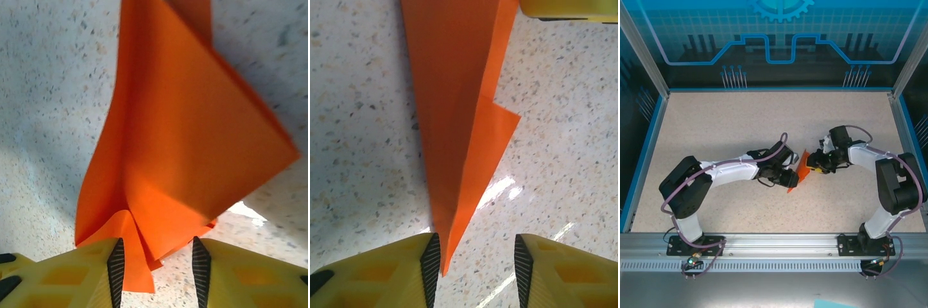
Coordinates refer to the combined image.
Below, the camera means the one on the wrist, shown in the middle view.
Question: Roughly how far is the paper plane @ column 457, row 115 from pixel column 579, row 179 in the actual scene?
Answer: About 101 mm.

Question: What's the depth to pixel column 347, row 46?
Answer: About 108 mm.

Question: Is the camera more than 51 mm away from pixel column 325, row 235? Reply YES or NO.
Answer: YES.

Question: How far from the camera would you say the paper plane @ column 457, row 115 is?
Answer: About 119 mm.

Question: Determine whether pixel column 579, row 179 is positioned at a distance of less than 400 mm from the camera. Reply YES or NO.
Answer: YES.

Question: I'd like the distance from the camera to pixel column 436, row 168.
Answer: About 124 mm.

